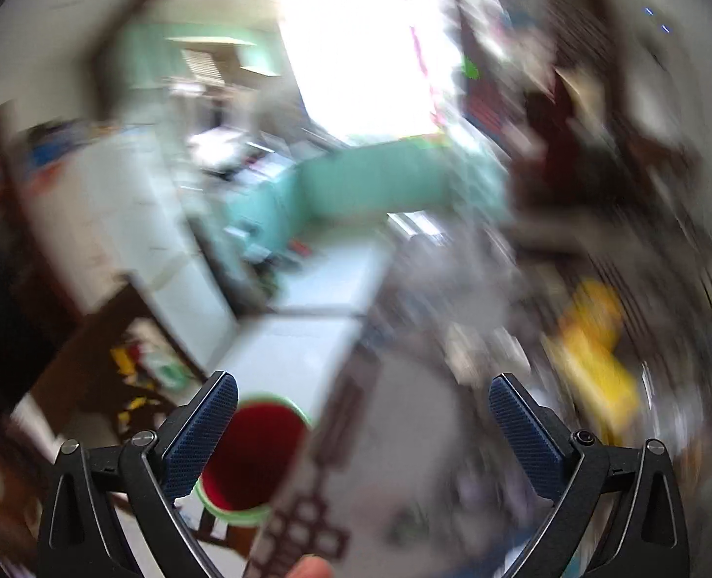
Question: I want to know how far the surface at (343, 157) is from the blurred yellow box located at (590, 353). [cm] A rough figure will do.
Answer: approx 263 centimetres

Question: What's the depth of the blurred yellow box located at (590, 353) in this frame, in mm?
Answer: 236 millimetres.

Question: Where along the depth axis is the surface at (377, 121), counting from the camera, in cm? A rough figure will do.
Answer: Approximately 268 centimetres.

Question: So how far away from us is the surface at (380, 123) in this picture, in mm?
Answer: Its depth is about 2682 millimetres.

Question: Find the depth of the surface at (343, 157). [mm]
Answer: About 2525 millimetres.

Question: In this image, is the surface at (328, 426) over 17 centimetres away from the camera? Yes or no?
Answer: yes

